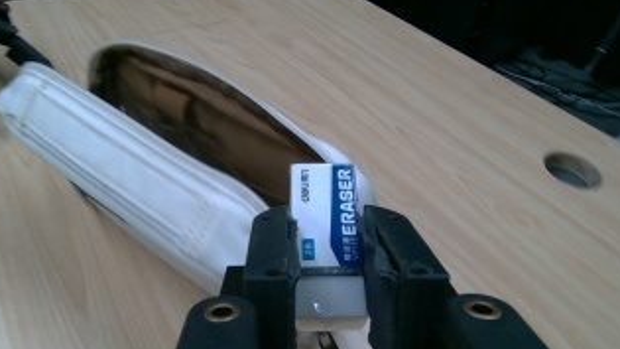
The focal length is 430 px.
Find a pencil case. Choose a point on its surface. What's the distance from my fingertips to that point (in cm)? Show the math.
Where the fingertips would meet: pixel (326, 235), depth ≈ 11.2 cm
Pencil case: pixel (134, 142), depth ≈ 18.8 cm
Ahead = object depth - fingertip depth = 18.8 - 11.2 = 7.6 cm
Right of the fingertips ≈ -7.8 cm
Down from the fingertips ≈ -3.6 cm
Total distance = √(ahead² + right² + down²) = √(7.6² + (-7.8)² + (-3.6)²) = 11.5 cm
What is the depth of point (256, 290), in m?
0.070
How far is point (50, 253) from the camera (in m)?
0.271
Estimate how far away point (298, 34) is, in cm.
51.5
